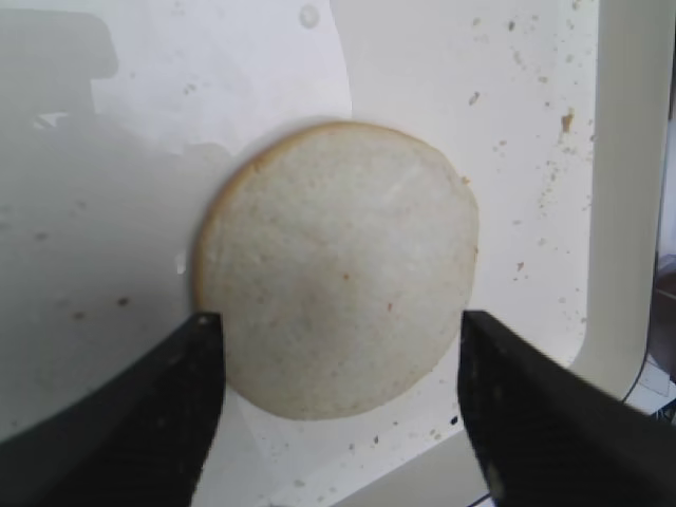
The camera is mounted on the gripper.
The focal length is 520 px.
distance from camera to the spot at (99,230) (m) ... 0.13
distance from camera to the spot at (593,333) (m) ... 0.24
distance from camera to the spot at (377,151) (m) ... 0.16
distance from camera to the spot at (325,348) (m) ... 0.16
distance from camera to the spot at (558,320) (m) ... 0.23
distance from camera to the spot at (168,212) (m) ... 0.14
